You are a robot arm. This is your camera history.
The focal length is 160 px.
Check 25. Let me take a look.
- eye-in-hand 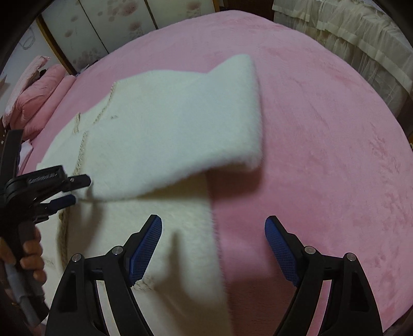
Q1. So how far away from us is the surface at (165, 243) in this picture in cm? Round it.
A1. 13

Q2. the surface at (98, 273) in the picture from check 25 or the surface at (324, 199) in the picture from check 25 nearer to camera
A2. surface at (98, 273) in the picture from check 25

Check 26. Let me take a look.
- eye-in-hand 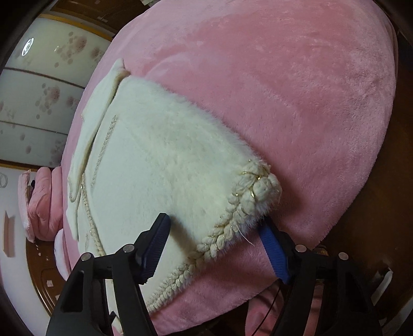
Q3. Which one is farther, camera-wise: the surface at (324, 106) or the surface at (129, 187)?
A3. surface at (129, 187)

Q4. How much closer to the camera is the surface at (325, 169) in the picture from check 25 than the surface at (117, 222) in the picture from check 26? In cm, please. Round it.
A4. 6

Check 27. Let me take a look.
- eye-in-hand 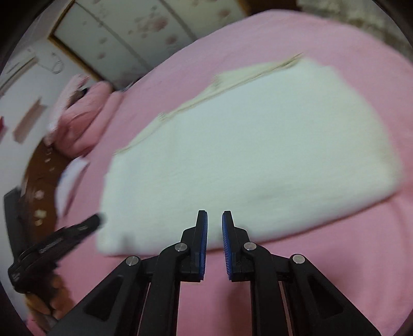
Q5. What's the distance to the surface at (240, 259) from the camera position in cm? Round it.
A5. 7

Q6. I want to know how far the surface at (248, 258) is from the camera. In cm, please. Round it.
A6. 7

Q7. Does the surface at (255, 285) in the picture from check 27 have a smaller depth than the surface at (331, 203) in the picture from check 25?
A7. yep

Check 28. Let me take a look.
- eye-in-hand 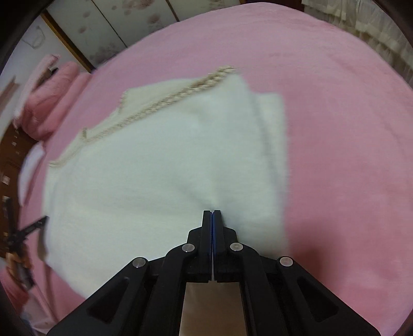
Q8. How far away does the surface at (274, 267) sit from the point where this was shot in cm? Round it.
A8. 7

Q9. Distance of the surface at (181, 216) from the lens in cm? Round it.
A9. 13

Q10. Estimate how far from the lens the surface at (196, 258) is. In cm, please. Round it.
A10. 8

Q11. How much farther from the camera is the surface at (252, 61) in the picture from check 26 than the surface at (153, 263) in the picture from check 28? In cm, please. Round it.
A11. 4

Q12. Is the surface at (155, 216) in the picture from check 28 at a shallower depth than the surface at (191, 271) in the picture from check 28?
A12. nope

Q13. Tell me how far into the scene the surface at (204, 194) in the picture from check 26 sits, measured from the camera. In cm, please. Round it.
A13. 11

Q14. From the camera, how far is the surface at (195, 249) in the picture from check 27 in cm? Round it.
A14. 8

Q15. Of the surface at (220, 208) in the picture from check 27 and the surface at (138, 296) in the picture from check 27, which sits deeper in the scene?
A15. surface at (220, 208) in the picture from check 27

